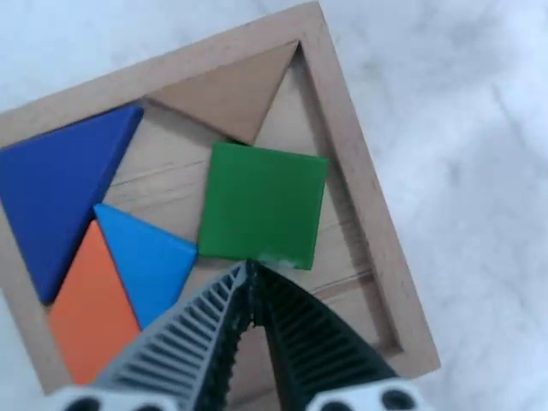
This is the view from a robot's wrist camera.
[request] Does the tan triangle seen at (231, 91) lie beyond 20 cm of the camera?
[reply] nope
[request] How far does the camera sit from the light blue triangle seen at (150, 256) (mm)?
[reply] 108 mm
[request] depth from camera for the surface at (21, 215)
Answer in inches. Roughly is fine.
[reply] 4 in
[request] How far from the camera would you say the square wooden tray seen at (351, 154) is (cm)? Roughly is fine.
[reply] 11 cm
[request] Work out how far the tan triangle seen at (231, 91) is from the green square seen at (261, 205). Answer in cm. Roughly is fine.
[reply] 3 cm
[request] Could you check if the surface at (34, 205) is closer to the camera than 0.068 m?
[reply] nope
